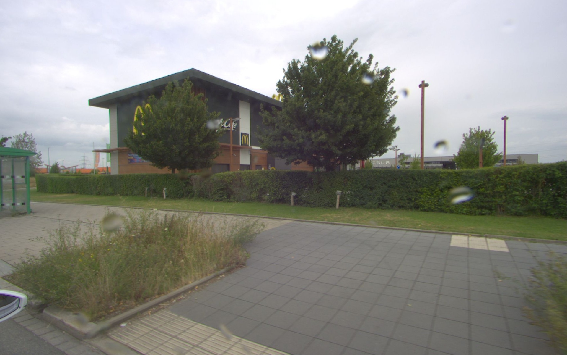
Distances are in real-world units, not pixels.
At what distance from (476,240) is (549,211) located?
415 cm

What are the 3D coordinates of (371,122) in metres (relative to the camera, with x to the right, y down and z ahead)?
(3.18, -2.10, 10.49)

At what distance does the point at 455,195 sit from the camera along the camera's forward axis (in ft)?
30.2

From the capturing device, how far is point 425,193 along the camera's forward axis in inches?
380

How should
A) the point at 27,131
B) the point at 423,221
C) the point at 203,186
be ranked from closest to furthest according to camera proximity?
the point at 423,221 → the point at 203,186 → the point at 27,131

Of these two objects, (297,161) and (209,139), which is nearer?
(297,161)

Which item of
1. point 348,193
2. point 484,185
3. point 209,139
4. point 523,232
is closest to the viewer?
point 523,232

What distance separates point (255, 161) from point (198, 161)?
1473 centimetres

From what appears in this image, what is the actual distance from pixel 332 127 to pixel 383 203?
3294 mm

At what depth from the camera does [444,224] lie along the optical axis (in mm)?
7182

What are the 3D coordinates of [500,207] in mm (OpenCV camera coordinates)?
(6514, 704, 8713)

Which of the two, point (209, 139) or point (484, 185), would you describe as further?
point (209, 139)

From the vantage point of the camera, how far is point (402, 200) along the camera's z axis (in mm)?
10105

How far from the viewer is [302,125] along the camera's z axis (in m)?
10.9

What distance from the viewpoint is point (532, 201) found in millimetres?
8398

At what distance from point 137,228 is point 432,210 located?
8717 millimetres

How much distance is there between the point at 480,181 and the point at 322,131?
5.10 meters

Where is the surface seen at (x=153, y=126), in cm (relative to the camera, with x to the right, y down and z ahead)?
(-697, -289, 1554)

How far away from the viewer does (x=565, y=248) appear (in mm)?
5184

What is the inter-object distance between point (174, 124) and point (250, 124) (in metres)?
16.2

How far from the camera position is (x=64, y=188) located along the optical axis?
24.1 meters

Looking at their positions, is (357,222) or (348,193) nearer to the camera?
(357,222)

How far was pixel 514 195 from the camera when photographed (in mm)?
8347
